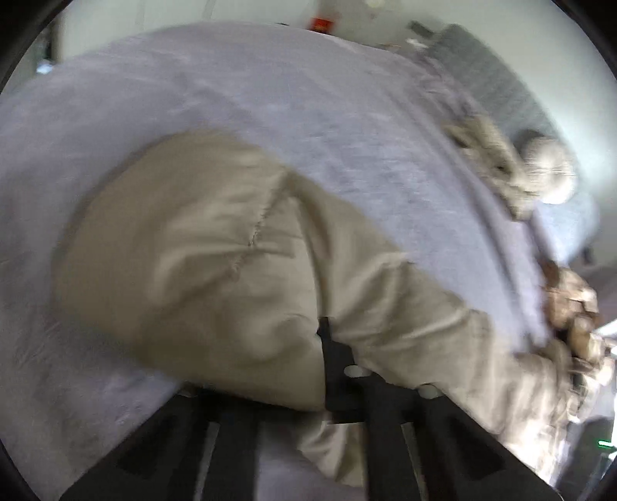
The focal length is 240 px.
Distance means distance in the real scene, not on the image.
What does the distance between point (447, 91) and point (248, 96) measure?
3.378 feet

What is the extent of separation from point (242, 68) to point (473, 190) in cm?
37.6

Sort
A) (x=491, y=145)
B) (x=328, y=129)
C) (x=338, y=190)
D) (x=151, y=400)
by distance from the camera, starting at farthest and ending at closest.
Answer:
1. (x=491, y=145)
2. (x=328, y=129)
3. (x=338, y=190)
4. (x=151, y=400)

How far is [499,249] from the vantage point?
0.922ft

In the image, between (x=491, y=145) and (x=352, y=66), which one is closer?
(x=352, y=66)

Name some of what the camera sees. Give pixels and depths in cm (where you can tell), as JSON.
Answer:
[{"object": "round cushion", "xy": [550, 173]}, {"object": "folded pale garment", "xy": [490, 162], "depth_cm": 43.6}]

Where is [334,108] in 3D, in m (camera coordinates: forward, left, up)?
(0.212, -0.024, 0.159)

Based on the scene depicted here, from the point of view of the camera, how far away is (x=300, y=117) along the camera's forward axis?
17.6cm

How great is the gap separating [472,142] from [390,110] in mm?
330

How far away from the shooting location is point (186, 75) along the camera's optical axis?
0.459ft

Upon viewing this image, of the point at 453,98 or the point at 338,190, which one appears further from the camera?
the point at 453,98

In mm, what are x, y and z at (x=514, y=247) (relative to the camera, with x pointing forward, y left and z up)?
(312, -368, 24)

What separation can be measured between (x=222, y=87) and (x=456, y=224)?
268mm

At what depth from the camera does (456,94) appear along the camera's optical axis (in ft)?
2.31

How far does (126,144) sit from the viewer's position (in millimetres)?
96

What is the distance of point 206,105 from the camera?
5.32 inches

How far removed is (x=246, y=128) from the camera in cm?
14.1

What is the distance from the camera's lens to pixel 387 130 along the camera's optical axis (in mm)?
248
